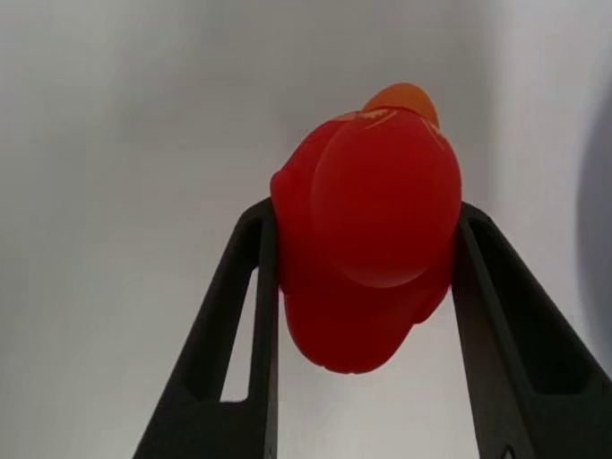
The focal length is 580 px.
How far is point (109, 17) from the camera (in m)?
0.167
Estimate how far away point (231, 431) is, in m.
0.070
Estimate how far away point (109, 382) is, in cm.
16.5
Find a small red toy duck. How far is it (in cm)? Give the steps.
Pixel: (369, 181)
Opposite edges: (279, 238), (457, 220)
Size in pixels = √((457 - 279)² + (238 - 220)²) = 179 px
Actual size ≈ 3.3 cm
Depth = focal length · actual size / size in pixels = 580 · 3.3 / 179 = 10.7 cm
